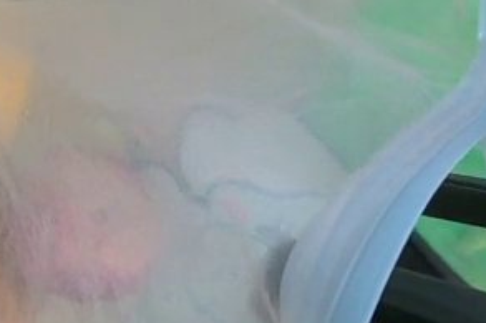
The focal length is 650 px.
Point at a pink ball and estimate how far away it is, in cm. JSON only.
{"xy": [85, 234], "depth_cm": 34.3}
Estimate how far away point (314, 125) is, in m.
0.426
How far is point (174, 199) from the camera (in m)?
0.371
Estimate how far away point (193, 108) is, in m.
0.379
